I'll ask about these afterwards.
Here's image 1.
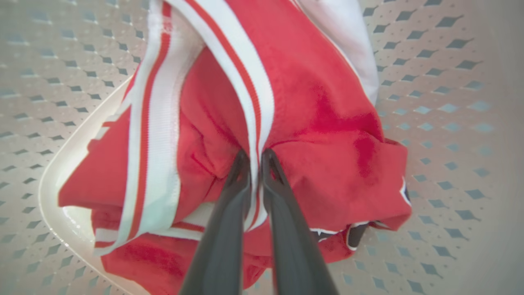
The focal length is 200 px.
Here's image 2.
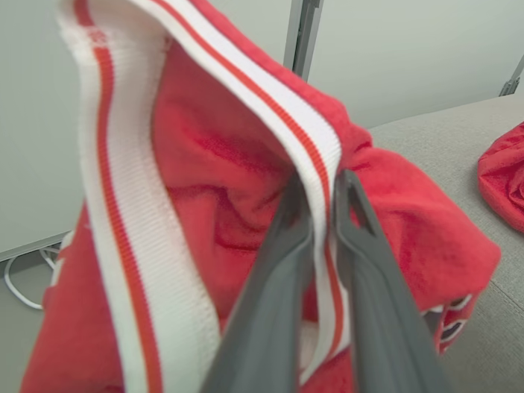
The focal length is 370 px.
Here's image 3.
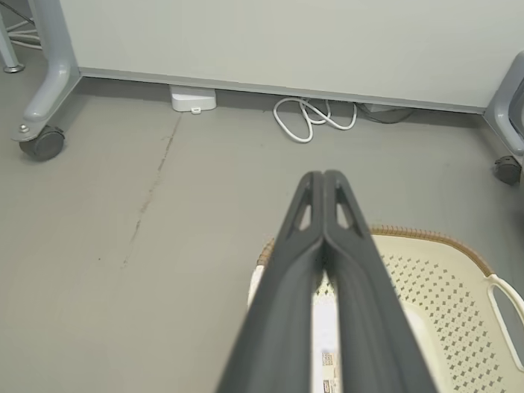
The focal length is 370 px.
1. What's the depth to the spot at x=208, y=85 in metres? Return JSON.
{"answer_m": 0.796}
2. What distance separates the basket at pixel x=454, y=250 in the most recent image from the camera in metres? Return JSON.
{"answer_m": 0.444}
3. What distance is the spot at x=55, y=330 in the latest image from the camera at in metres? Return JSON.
{"answer_m": 0.529}
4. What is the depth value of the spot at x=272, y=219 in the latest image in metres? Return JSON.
{"answer_m": 0.651}
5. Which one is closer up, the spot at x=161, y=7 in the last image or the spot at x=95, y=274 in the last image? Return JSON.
{"answer": "spot at x=95, y=274 in the last image"}
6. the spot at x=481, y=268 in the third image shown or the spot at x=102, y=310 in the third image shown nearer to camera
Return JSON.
{"answer": "spot at x=481, y=268 in the third image shown"}
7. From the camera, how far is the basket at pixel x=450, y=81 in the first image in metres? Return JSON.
{"answer_m": 0.103}
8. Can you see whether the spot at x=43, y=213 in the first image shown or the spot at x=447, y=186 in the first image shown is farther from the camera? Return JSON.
{"answer": "spot at x=43, y=213 in the first image shown"}
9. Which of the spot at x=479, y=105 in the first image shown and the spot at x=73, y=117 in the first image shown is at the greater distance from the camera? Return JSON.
{"answer": "spot at x=73, y=117 in the first image shown"}
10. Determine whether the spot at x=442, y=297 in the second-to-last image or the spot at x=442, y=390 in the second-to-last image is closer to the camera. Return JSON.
{"answer": "spot at x=442, y=390 in the second-to-last image"}
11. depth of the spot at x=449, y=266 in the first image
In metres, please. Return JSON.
{"answer_m": 0.098}
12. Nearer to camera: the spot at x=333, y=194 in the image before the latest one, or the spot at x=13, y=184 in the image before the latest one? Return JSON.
{"answer": "spot at x=333, y=194 in the image before the latest one"}
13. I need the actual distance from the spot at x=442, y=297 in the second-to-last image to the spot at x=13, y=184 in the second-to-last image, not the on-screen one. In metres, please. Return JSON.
{"answer_m": 0.683}
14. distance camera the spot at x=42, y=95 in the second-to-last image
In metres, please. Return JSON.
{"answer_m": 0.564}
